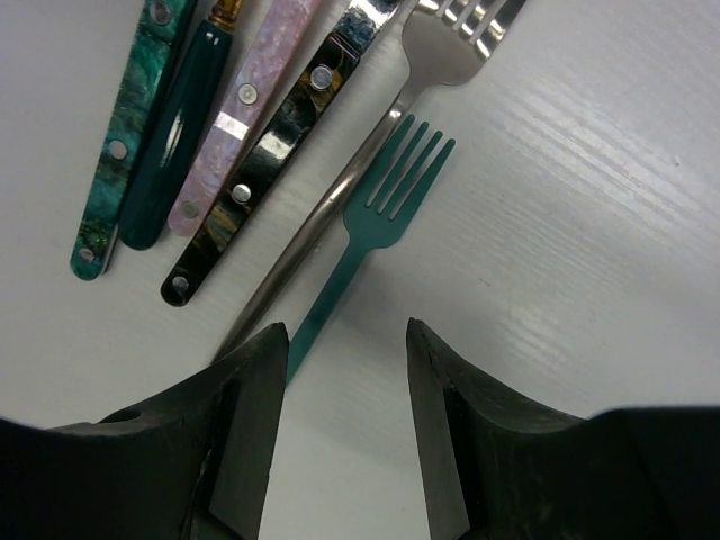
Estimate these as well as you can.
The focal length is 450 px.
To center the gripper on the teal handle at (169, 154), go left or right?
Left
Is the teal handle at (169, 154) still farther away than 1.3 inches along the line the tool tip is pointing?
Yes
